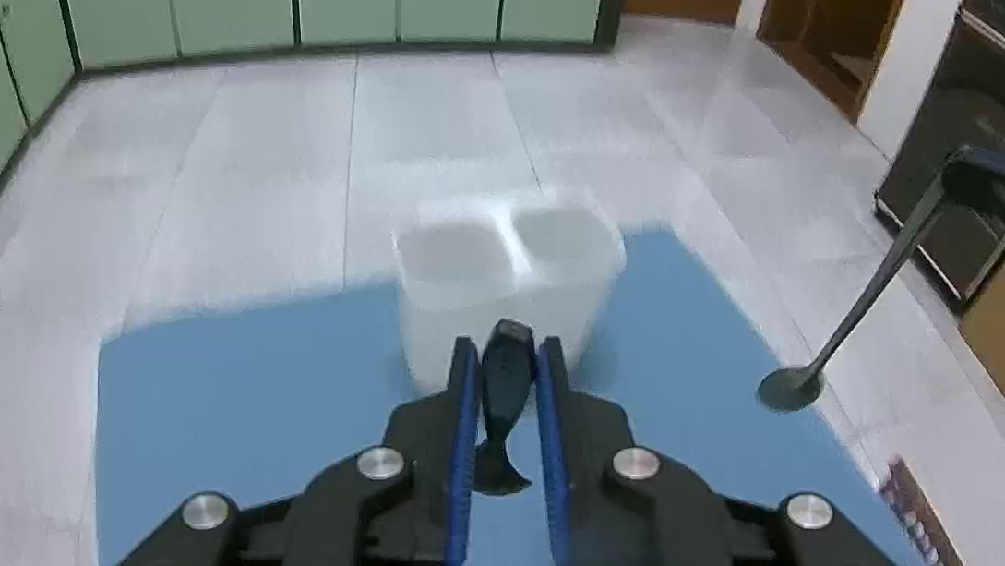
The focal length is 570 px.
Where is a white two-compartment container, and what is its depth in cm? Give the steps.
Position in the image: (536, 278)
Endpoints: (401, 303), (623, 262)
Apparent size = √((623 − 401)² + (303 − 262)²) = 226 px
Physical size ≈ 14.8 cm
Distance from the camera = focal length × physical size / apparent size = 570 × 14.8 / 226 = 37.3 cm
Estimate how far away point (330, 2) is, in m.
1.828
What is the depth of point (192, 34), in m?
1.776
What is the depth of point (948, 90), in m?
1.222
